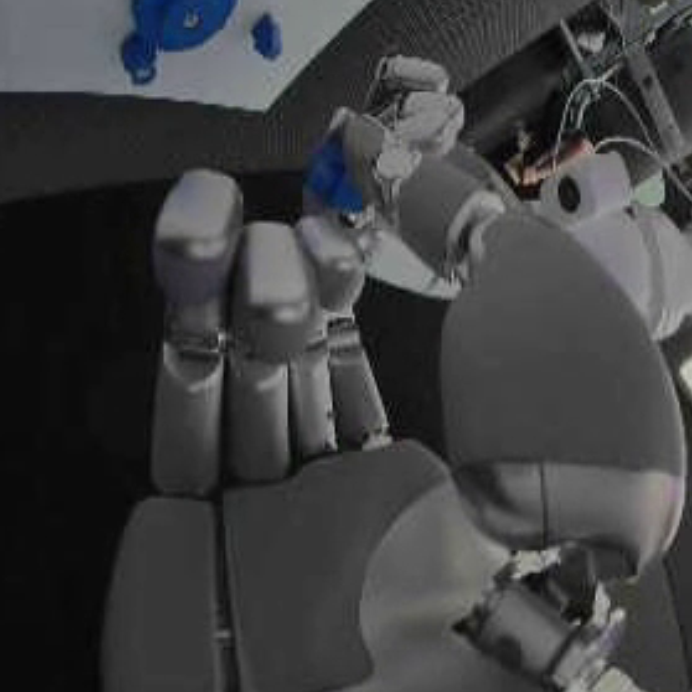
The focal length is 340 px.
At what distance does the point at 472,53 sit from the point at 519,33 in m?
0.104

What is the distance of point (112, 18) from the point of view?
0.123 m

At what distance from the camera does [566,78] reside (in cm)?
102.2

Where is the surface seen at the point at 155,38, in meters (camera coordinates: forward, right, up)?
(0.141, -0.116, 0.131)

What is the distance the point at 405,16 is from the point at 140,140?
0.274m

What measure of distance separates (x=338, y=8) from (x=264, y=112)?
133mm

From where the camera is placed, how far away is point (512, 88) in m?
1.062

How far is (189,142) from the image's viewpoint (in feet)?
0.953

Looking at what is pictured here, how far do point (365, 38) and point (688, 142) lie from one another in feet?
4.105

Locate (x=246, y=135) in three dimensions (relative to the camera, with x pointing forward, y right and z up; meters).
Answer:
(0.342, -0.119, 0.186)

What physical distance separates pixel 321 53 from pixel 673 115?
1272 mm

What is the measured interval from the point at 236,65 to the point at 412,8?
0.600 ft

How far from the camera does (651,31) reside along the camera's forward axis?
1.954ft

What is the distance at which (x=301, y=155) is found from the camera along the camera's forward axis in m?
0.485

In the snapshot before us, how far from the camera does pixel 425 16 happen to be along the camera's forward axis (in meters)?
0.273

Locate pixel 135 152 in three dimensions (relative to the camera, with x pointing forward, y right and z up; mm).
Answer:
(252, -197, 128)

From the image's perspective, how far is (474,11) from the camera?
0.295m

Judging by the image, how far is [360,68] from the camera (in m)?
0.325
